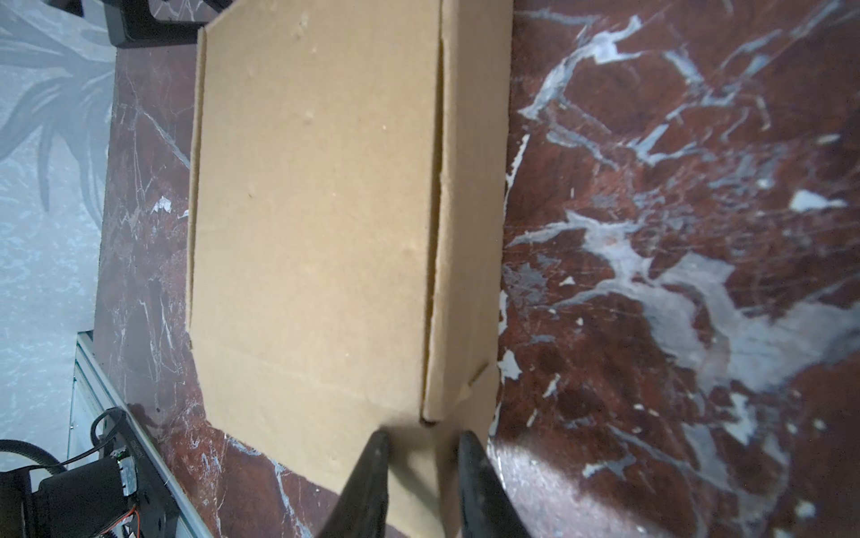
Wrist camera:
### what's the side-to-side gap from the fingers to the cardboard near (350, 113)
0.021 m left to line up with the cardboard near (350, 113).

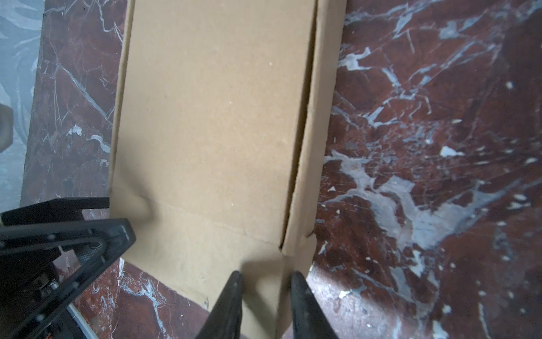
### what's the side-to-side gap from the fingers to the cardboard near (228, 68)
0.017 m left to line up with the cardboard near (228, 68).

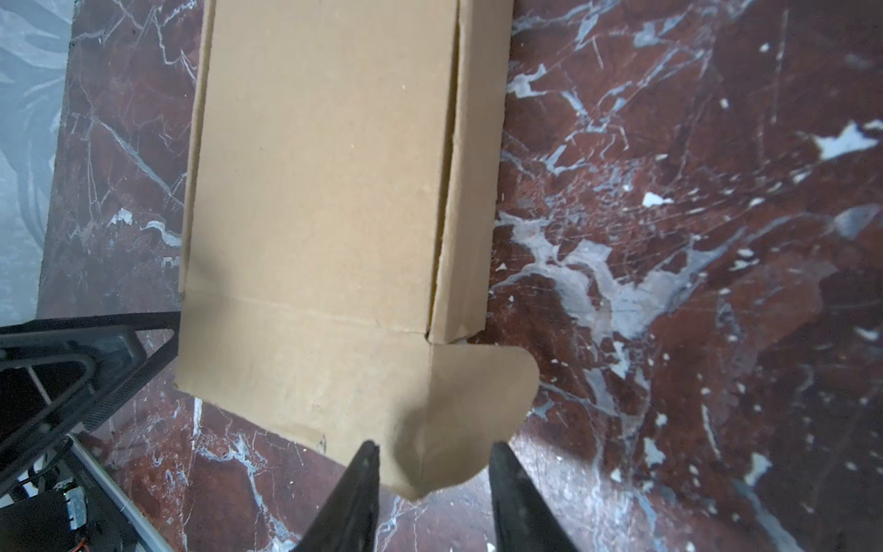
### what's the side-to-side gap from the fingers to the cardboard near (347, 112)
0.029 m left to line up with the cardboard near (347, 112).

